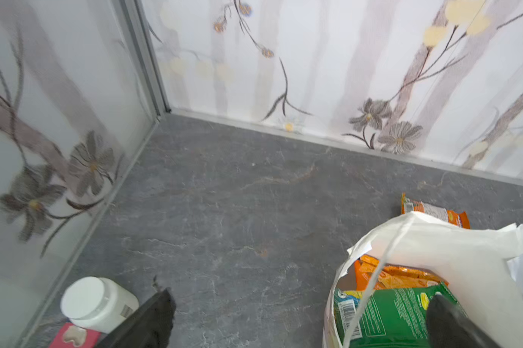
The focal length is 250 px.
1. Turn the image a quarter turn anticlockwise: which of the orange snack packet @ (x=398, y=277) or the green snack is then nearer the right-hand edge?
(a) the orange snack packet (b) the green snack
(b) the green snack
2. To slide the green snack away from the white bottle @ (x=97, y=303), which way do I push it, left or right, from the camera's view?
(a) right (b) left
(a) right
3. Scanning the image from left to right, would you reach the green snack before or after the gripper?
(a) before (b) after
(b) after
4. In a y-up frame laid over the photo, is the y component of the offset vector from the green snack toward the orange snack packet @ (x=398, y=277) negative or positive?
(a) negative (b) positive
(b) positive
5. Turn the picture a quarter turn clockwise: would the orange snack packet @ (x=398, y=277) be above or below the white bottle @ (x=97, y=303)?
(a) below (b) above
(a) below
